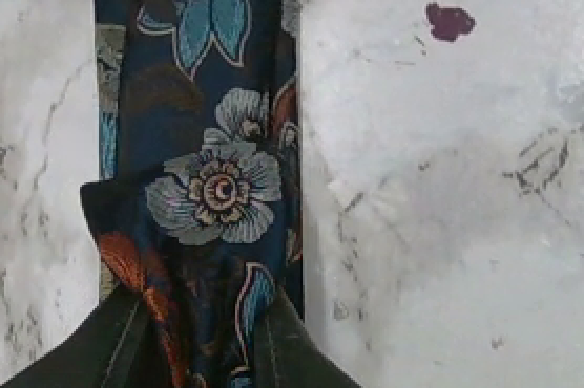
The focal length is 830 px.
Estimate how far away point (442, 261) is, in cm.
15.5
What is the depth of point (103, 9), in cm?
17.5
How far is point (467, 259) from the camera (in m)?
0.154
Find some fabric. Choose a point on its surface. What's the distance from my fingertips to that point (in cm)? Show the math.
Where the fingertips would meet: at (205, 306), depth ≈ 14.9 cm
Fabric: at (190, 204), depth ≈ 13.4 cm
Ahead = object depth - fingertip depth = 13.4 - 14.9 = -1.5 cm
Right of the fingertips ≈ -0.2 cm
Down from the fingertips ≈ -1.8 cm
Distance = √(ahead² + right² + down²) = √((-1.5)² + (-0.2)² + (-1.8)²) = 2.4 cm
